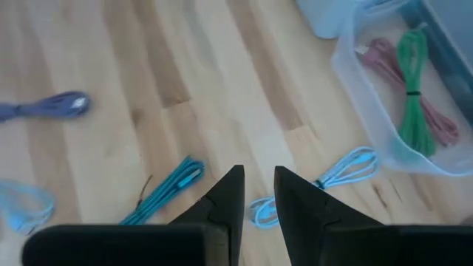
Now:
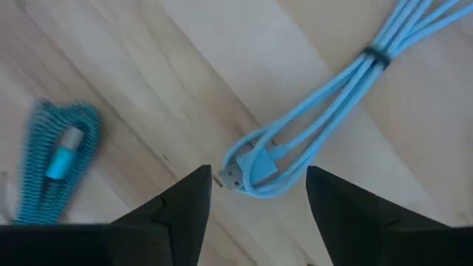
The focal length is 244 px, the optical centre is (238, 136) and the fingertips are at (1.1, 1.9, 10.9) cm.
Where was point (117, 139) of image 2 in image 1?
[209, 178]
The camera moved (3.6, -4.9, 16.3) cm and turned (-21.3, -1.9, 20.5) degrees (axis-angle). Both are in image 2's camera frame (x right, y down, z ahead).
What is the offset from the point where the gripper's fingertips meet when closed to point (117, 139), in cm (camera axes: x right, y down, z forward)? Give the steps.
Same point in image 1: (209, 178)
Lens distortion: small
Without the rotation = (209, 178) rotated by (21.3, 1.9, -20.5) degrees = (217, 94)
Shift in x = 217 - 117 = 100 px
Pixels from centre = 217 - 238 = -21 px
Depth = (focal length * move right - pixels from centre * move ahead) / shift = (244 * 3.6 - (-21) * 16.3) / 100 = (878.4 - (-342.3)) / 100 = 1220.7 / 100 = 12.2 cm
Right of the camera = (x - centre x) * depth / focal length = (117 - 238) * 12.2 / 244 = -6.0 cm
Down from the camera = (y - centre y) * depth / focal length = (139 - 136) * 12.2 / 244 = 0.1 cm
Offset = (right, down, depth) - fingertips = (-6.0, 0.1, 12.2) - (1.1, 1.9, 10.9) = (-7.1, -1.8, 1.3) cm
Between the fingers? no
